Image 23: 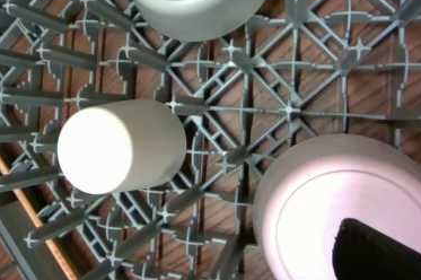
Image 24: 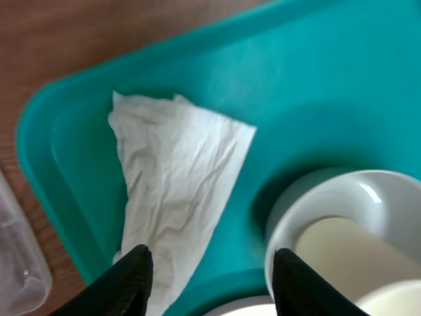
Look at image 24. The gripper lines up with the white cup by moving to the right.
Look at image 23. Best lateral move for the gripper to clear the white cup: right.
